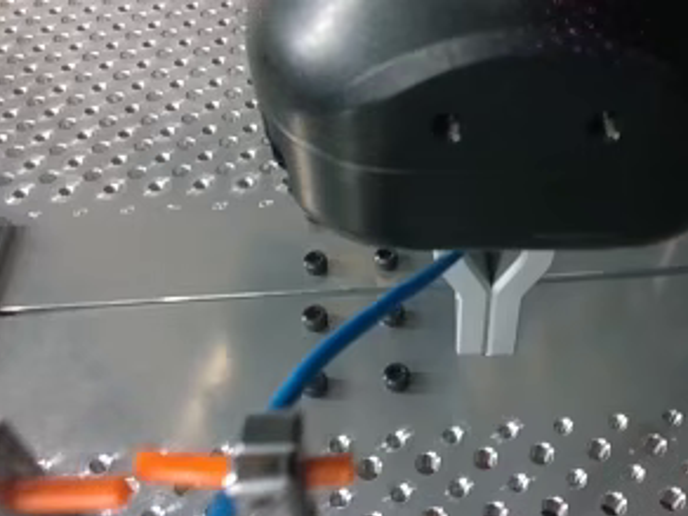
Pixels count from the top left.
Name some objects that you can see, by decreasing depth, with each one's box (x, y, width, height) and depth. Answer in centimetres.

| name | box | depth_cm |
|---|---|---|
| black screw | [375, 247, 23, 24] | 30.5 |
| black screw | [304, 250, 24, 26] | 29.7 |
| black screw | [302, 304, 28, 28] | 28.4 |
| black screw | [384, 363, 28, 30] | 26.6 |
| black screw | [304, 372, 26, 26] | 26.1 |

